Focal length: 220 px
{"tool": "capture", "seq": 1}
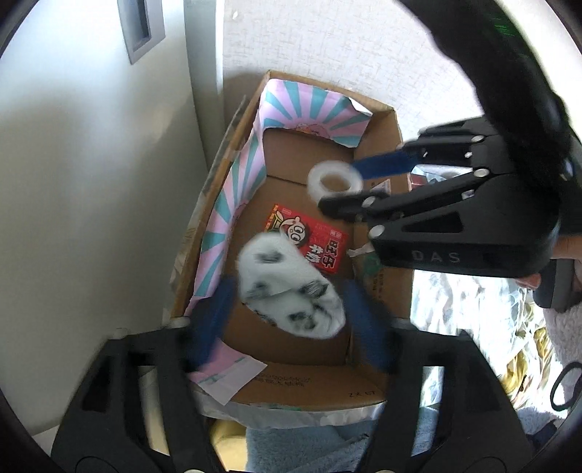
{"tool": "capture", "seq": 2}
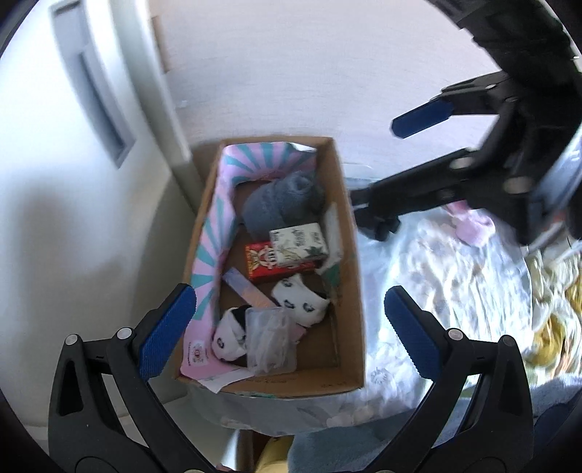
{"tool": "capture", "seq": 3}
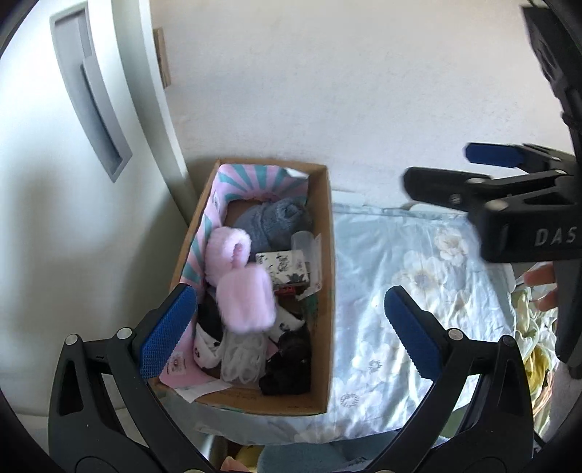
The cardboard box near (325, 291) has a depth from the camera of 24.1 centimetres.
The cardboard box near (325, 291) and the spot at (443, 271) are 28.8 centimetres apart.
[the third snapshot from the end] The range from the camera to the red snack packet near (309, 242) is 25.6 centimetres.
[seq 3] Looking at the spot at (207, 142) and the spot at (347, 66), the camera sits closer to the spot at (347, 66).
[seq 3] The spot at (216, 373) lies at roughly 23.6 centimetres from the camera.
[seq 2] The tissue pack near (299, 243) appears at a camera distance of 26.6 centimetres.
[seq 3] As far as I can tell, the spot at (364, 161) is 33.6 centimetres from the camera.
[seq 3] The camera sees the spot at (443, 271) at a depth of 36.0 centimetres.
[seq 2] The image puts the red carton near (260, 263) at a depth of 27.4 centimetres.
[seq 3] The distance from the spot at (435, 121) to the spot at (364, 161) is 13.8 centimetres.
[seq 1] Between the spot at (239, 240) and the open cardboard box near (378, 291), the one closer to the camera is the open cardboard box near (378, 291).
